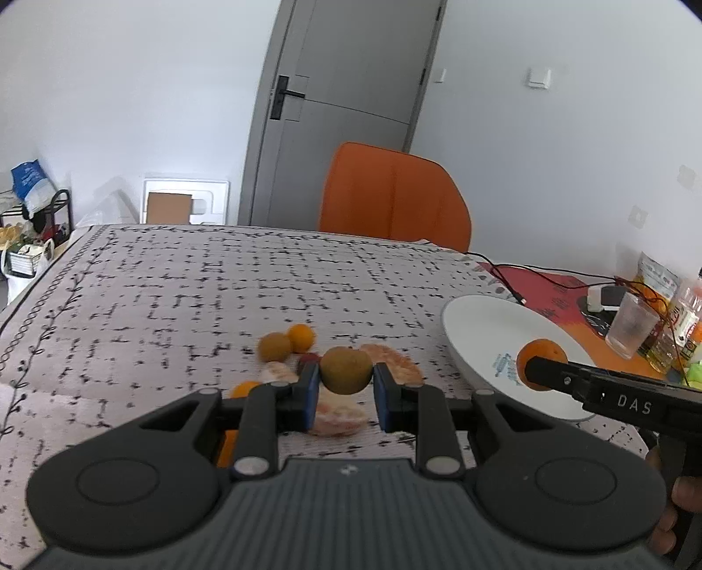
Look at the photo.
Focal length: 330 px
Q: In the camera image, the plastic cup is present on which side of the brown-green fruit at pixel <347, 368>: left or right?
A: Right.
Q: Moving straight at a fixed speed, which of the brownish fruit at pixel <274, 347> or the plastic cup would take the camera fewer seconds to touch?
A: The brownish fruit.
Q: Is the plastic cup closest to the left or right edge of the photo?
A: Right.
